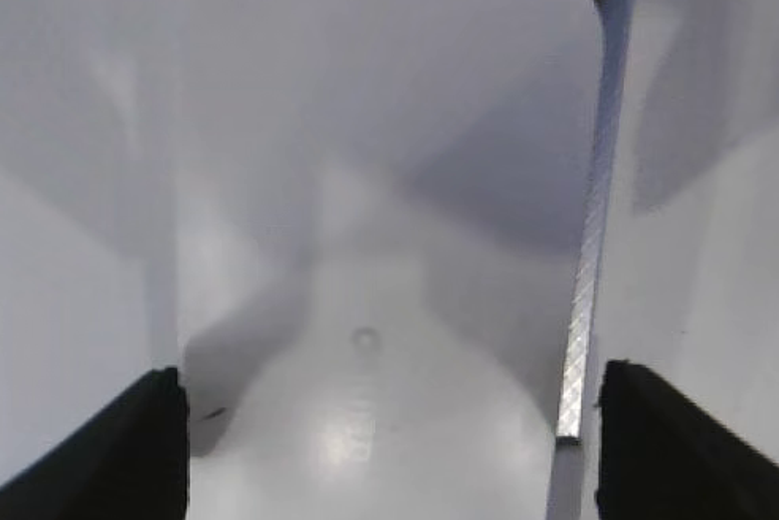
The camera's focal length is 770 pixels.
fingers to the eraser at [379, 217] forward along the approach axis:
0.8 centimeters
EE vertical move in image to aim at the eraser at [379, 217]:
Up
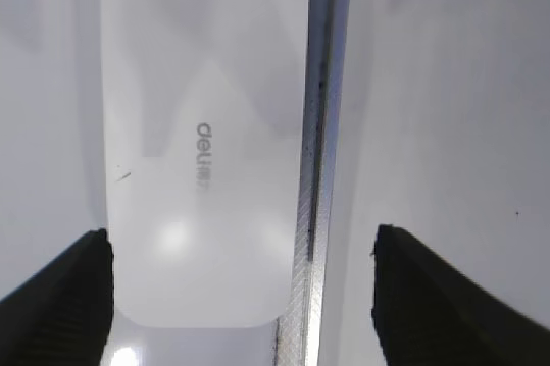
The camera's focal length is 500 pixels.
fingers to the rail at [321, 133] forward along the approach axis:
8.5 centimeters
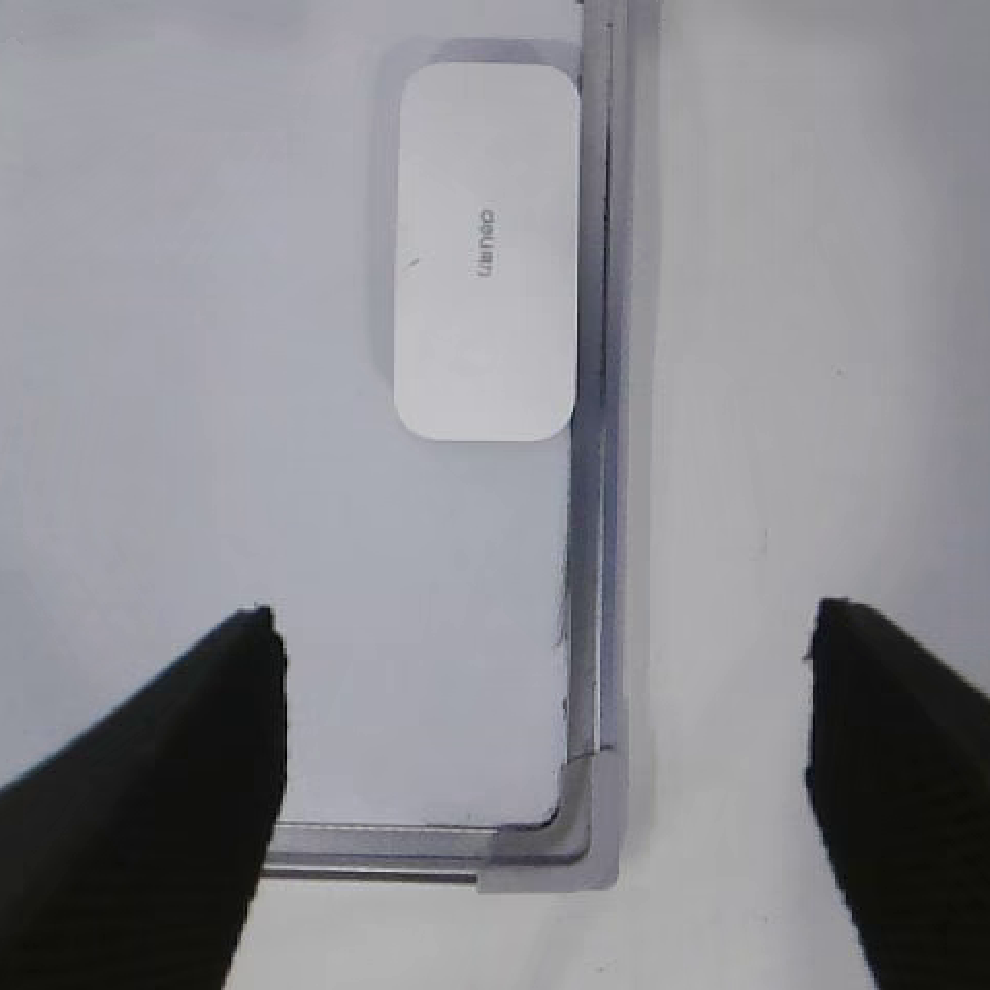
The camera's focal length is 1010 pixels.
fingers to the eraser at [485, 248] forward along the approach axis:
25.0 centimeters
